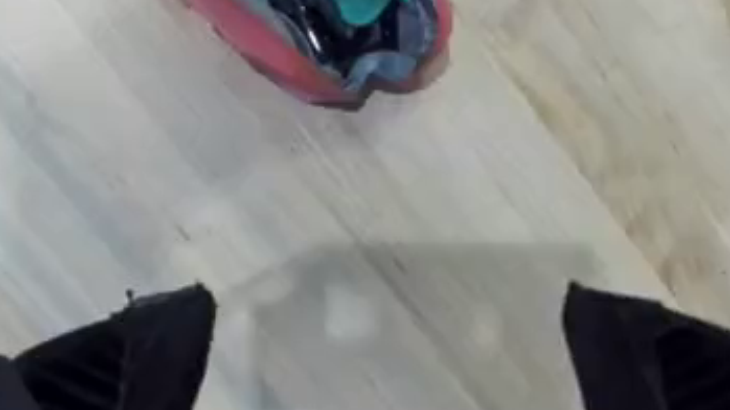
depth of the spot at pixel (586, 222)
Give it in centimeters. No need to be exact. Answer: ~47 centimeters
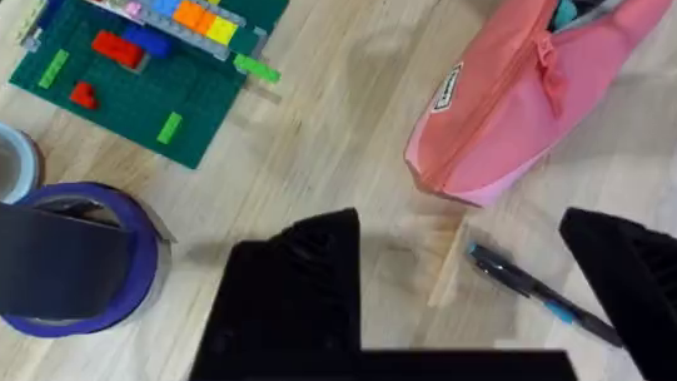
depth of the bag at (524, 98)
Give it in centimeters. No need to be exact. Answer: ~28 centimeters
